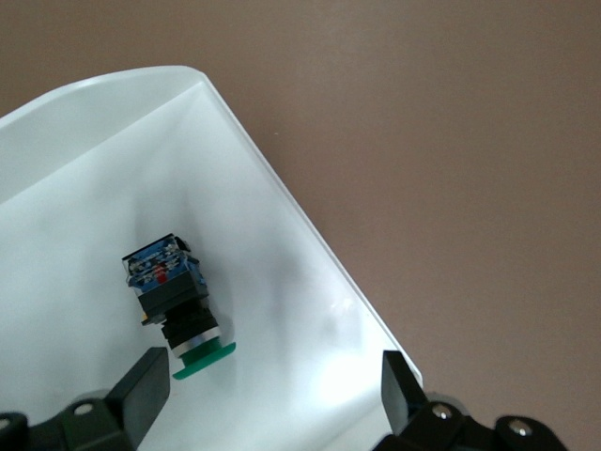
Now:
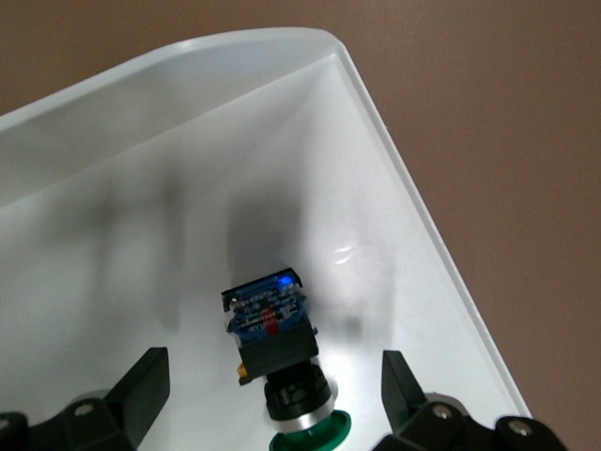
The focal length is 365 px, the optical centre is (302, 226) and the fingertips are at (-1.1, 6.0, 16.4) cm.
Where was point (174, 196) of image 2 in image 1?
[90, 200]
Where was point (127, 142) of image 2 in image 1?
[51, 164]
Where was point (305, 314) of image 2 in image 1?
[186, 264]
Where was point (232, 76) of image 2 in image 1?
[122, 106]
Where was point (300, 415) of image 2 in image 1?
[187, 339]
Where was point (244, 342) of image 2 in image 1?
[142, 292]
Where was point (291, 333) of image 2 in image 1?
[175, 279]
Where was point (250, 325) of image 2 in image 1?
[144, 279]
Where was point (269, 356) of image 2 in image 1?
[161, 299]
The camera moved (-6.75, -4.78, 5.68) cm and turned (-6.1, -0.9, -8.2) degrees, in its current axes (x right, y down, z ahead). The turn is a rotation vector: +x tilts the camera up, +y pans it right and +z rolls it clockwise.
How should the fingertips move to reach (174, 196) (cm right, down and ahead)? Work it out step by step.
Match in image 1: (90, 200)
Lens distortion: small
Corrected for the turn = (90, 200) rotated by (6.1, 0.9, 8.2) degrees = (103, 131)
Parallax in x = 103 - 174 = -71 px
Pixels from centre = 103 - 302 = -199 px
Depth = (focal length * move right - pixels from centre * move ahead) / parallax = (365 * (-6.75) - (-199) * 5.68) / (-71) = (-2463.75 - (-1130.32)) / (-71) = -1333.43 / (-71) = 18.8 cm
Right of the camera = (x - centre x) * depth / focal length = (174 - 302) * 18.8 / 365 = -6.6 cm
Down from the camera = (y - centre y) * depth / focal length = (196 - 226) * 18.8 / 365 = -1.5 cm
From the fingertips = (right, down, depth) - fingertips = (-6.6, -1.5, 18.8) - (-1.1, 6.0, 16.4) = (-5.5, -7.5, 2.4) cm
Would closing now pinch that exact spot? no
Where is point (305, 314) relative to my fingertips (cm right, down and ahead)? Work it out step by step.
Match in image 1: (186, 264)
Lens distortion: small
Corrected for the turn = (186, 264) rotated by (6.1, 0.9, 8.2) degrees = (191, 209)
Parallax in x = 191 - 305 = -114 px
Pixels from centre = 191 - 302 = -111 px
Depth = (focal length * move right - pixels from centre * move ahead) / parallax = (365 * (-6.75) - (-111) * 5.68) / (-114) = (-2463.75 - (-630.48)) / (-114) = -1833.27 / (-114) = 16.1 cm
Right of the camera = (x - centre x) * depth / focal length = (305 - 302) * 16.1 / 365 = 0.1 cm
Down from the camera = (y - centre y) * depth / focal length = (314 - 226) * 16.1 / 365 = 3.9 cm
From the fingertips = (right, down, depth) - fingertips = (0.1, 3.9, 16.1) - (-1.1, 6.0, 16.4) = (1.2, -2.1, -0.3) cm
Would closing now pinch that exact spot? no
